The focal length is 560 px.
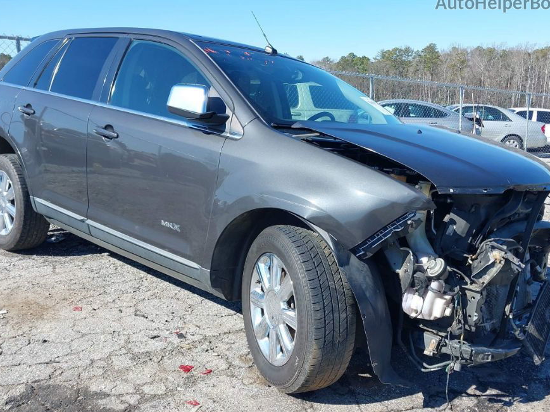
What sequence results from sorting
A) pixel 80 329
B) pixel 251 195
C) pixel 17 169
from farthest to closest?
pixel 17 169 → pixel 80 329 → pixel 251 195

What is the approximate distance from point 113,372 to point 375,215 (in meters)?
1.73

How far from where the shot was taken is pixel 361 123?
12.2ft

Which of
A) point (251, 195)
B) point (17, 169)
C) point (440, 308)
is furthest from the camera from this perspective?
point (17, 169)

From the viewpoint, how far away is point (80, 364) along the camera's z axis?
3239 millimetres

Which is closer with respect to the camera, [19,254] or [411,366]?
[411,366]

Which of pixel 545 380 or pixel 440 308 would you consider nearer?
pixel 440 308

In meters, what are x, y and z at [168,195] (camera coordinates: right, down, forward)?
(-0.65, -0.06, 3.45)

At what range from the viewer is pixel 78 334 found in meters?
3.64

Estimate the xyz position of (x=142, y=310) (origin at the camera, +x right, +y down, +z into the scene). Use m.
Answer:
(-0.94, 0.74, 4.04)

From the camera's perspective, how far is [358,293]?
2.58 meters

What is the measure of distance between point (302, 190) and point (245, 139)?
21.8 inches

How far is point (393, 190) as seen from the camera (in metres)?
2.56

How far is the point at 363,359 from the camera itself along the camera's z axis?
344 cm

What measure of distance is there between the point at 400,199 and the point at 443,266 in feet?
1.18

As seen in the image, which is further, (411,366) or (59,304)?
(59,304)

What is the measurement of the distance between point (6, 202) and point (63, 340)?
6.72 ft

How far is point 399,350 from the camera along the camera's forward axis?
3518 mm

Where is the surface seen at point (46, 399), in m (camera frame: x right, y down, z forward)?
(-1.15, 0.97, 2.87)

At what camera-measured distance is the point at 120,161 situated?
375 centimetres

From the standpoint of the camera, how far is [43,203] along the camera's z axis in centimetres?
460

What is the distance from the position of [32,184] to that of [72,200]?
636 millimetres

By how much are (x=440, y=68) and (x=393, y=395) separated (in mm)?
38189
